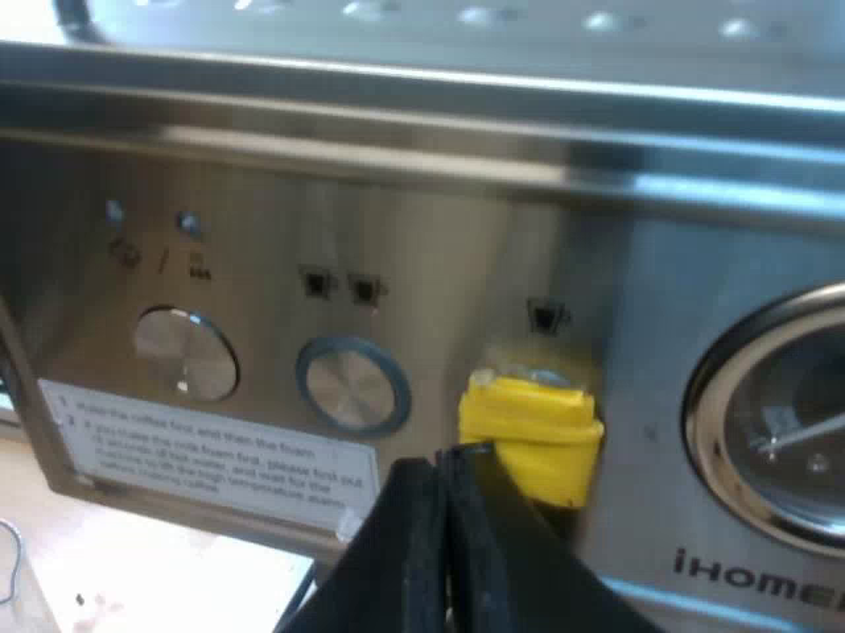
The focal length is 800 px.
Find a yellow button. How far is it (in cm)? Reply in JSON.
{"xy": [530, 420], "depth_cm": 12.5}
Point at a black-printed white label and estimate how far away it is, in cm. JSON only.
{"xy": [211, 455], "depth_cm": 15.4}
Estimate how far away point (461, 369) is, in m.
0.13
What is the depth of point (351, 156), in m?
0.11
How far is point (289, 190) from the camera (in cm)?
12.0
